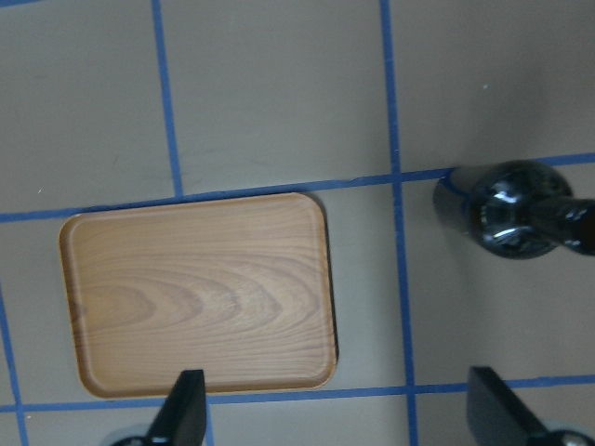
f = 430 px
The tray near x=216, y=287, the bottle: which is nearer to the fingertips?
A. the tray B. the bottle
B.
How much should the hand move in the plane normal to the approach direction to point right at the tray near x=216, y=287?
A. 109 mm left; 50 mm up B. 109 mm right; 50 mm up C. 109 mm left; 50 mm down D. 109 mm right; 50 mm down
C.
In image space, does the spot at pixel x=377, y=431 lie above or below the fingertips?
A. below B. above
A.
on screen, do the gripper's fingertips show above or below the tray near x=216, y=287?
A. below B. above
A.
